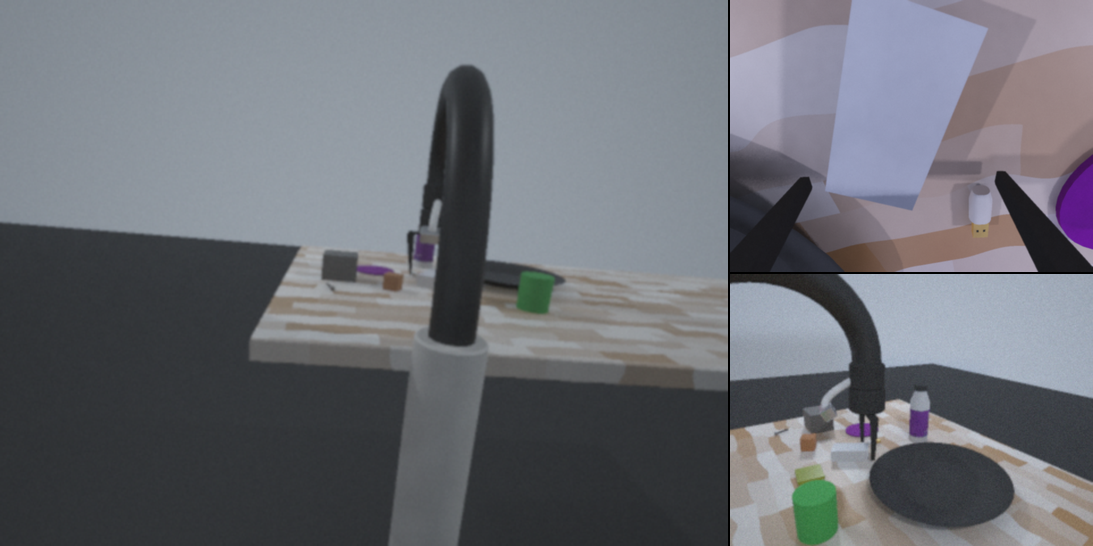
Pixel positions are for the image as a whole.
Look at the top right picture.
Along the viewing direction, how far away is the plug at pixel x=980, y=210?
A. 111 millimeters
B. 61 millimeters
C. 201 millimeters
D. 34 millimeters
A. 111 millimeters
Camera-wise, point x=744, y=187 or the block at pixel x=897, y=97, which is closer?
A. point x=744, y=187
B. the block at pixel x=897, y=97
B. the block at pixel x=897, y=97
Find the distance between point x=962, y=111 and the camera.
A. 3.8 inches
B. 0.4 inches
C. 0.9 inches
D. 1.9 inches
A. 3.8 inches
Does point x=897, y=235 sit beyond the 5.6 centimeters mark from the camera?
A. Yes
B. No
A. Yes
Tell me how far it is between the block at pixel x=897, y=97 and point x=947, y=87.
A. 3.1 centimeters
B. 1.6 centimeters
B. 1.6 centimeters
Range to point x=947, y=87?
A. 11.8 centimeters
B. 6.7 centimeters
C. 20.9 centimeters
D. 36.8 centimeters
B. 6.7 centimeters
